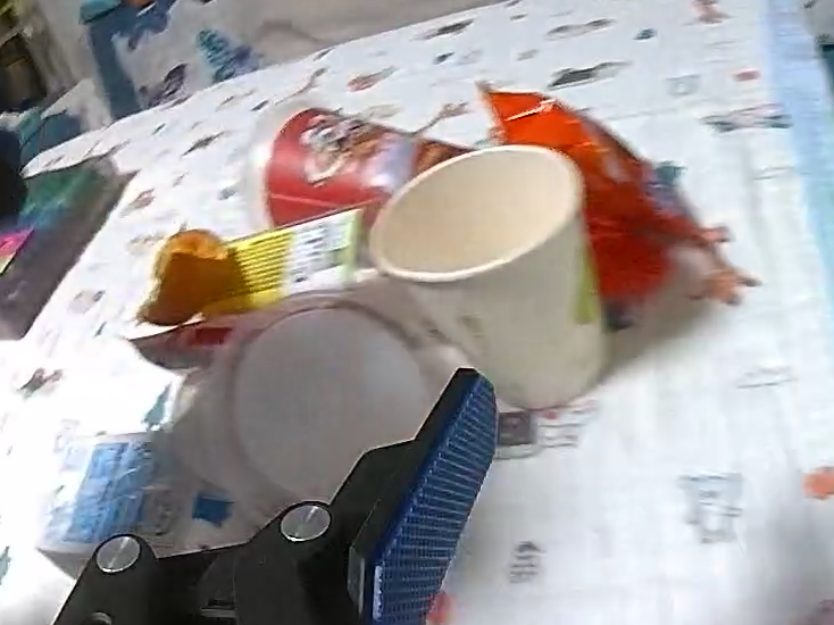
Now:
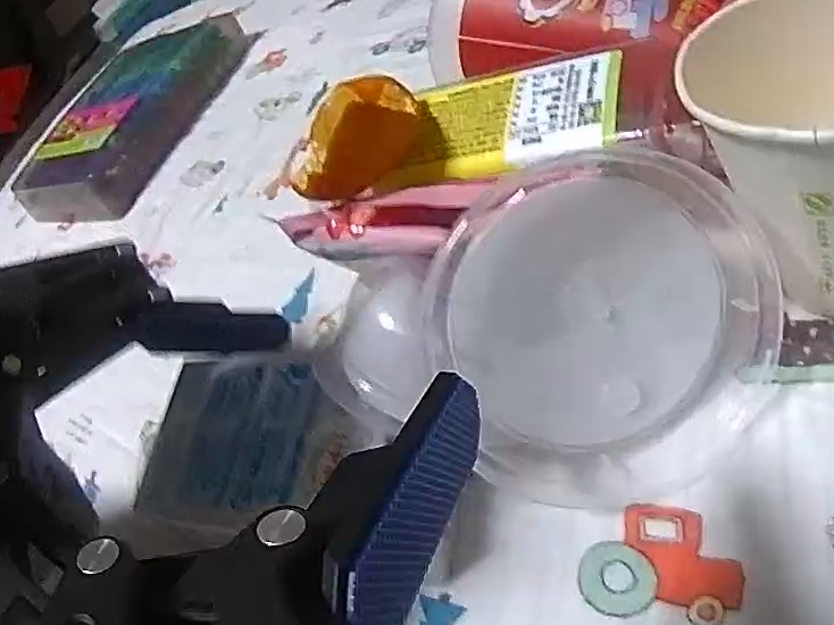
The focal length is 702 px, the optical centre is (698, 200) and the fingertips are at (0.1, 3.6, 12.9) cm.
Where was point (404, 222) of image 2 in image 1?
[213, 341]
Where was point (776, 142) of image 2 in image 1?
[424, 282]
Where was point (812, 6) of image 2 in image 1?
[474, 173]
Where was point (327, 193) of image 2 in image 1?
[164, 320]
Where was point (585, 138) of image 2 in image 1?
[334, 277]
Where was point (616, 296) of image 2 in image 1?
[351, 396]
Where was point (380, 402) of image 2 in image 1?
[197, 469]
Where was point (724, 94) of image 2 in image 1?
[404, 247]
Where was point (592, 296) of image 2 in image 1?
[334, 396]
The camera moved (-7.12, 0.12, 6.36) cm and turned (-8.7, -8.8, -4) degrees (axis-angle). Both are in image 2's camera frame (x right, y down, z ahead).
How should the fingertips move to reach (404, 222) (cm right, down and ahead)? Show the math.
Match in image 1: (213, 341)
Lens distortion: too large to triangulate
Depth ≈ 19.4 cm
Right of the camera ≈ -8.7 cm
Down from the camera ≈ 0.6 cm
Offset = (right, down, depth) - fingertips = (-8.7, 0.6, 19.4) - (0.1, 3.6, 12.9) = (-8.8, -3.0, 6.5) cm
Between the fingers? no
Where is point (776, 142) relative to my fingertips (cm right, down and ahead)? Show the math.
Match in image 1: (424, 282)
Lens distortion: too large to triangulate
Depth ≈ 15.6 cm
Right of the camera = (x - centre x) · depth / focal length = (776 - 698) · 15.6 / 702 = 1.7 cm
Down from the camera = (y - centre y) · depth / focal length = (142 - 200) · 15.6 / 702 = -1.3 cm
Offset = (right, down, depth) - fingertips = (1.7, -1.3, 15.6) - (0.1, 3.6, 12.9) = (1.6, -4.9, 2.7) cm
Between the fingers? no
